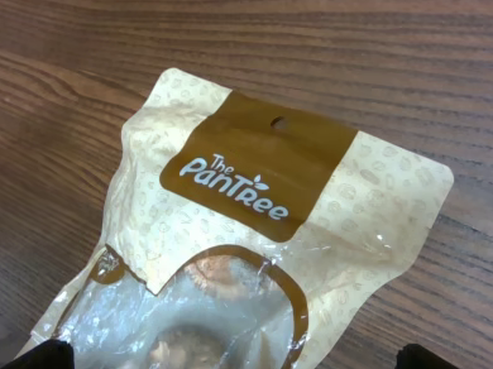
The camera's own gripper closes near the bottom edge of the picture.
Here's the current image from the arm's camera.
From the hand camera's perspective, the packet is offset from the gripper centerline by 2 millimetres up.
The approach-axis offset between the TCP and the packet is 84 millimetres.
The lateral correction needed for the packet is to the right.
